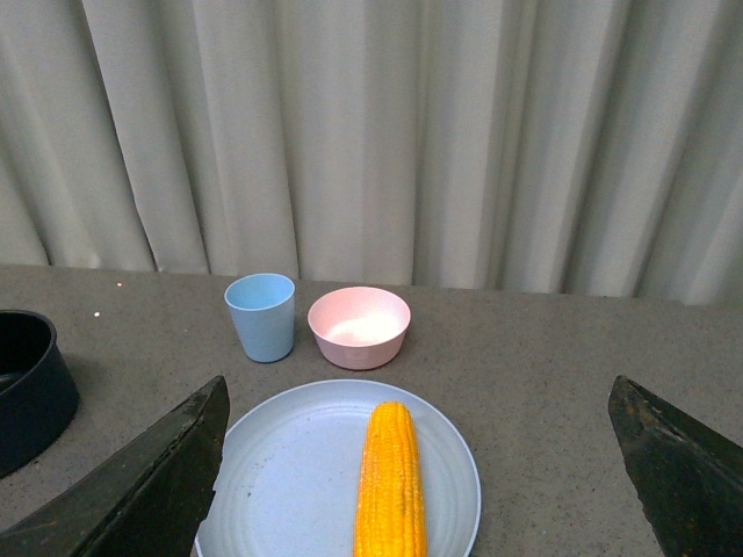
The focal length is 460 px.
The distance from the fingertips to the corn is 0.260 meters.
